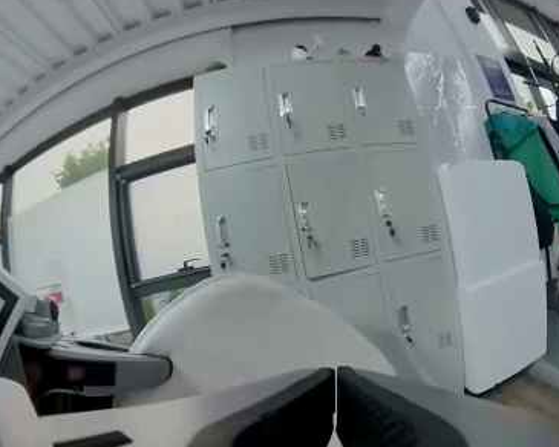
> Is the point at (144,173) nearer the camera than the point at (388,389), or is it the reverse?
the point at (388,389)
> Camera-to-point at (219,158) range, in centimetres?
~87.6 cm
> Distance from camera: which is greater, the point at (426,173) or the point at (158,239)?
the point at (158,239)
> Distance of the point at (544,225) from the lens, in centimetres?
~79.9 cm
